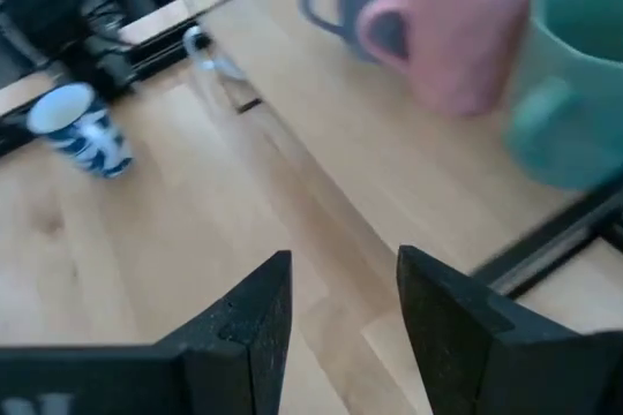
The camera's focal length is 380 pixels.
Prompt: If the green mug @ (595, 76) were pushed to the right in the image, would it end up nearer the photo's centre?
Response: no

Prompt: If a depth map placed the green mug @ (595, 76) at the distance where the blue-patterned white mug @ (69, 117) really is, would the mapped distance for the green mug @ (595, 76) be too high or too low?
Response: too high

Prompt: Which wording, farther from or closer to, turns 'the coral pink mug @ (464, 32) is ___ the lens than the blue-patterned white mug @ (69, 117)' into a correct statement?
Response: closer to

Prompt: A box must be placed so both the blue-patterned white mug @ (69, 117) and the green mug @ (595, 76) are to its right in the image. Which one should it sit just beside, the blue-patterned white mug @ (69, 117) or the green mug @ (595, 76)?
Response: the blue-patterned white mug

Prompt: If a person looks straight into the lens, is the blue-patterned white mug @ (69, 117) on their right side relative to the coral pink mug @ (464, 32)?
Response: yes

